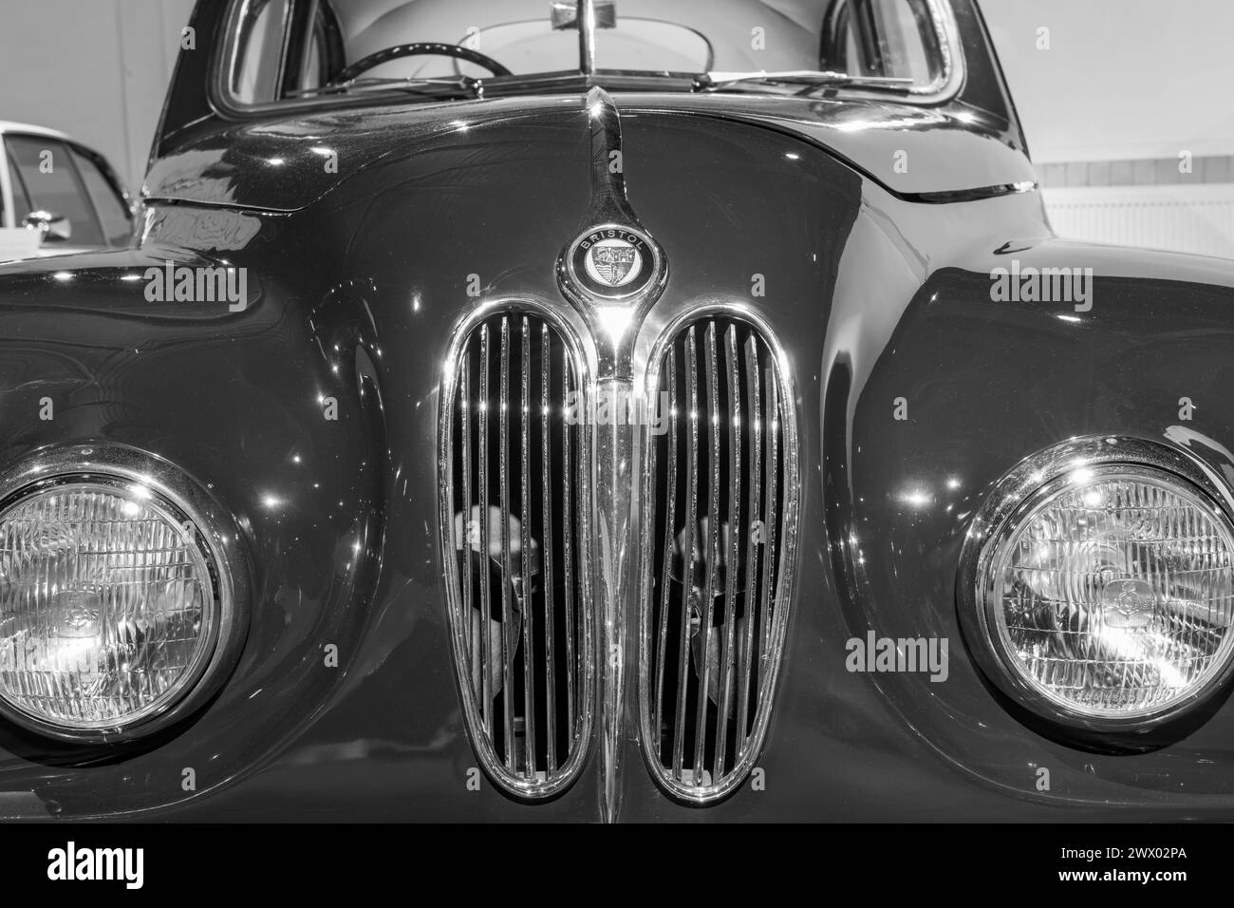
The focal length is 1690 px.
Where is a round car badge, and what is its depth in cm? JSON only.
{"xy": [613, 262], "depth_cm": 150.4}
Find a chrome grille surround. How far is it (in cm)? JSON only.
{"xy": [519, 543], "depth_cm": 146.5}
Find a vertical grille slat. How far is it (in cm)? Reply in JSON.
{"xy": [717, 556], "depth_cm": 145.7}
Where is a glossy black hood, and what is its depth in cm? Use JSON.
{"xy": [420, 130], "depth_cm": 171.7}
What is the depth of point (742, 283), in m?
1.53
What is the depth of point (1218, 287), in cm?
150.6
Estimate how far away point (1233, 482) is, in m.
1.40
